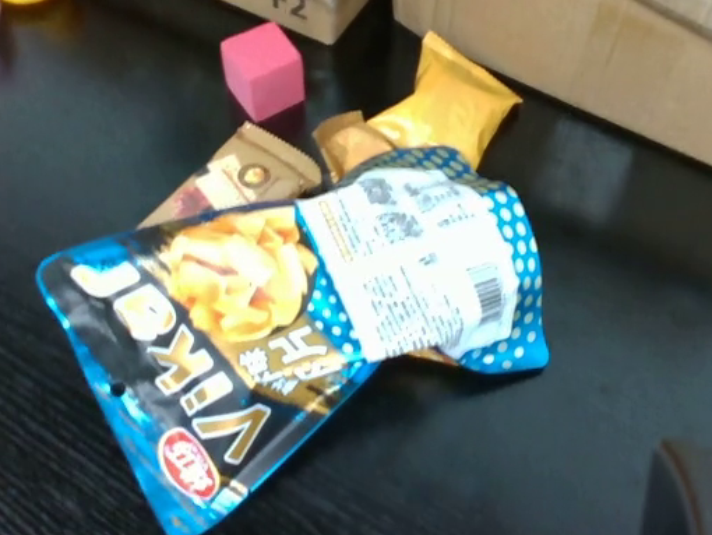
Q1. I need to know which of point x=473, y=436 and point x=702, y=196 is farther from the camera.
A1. point x=702, y=196

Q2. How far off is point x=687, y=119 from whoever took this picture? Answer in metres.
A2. 0.492 metres

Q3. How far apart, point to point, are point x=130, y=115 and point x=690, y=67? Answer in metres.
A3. 0.329 metres

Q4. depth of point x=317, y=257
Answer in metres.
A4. 0.408 metres

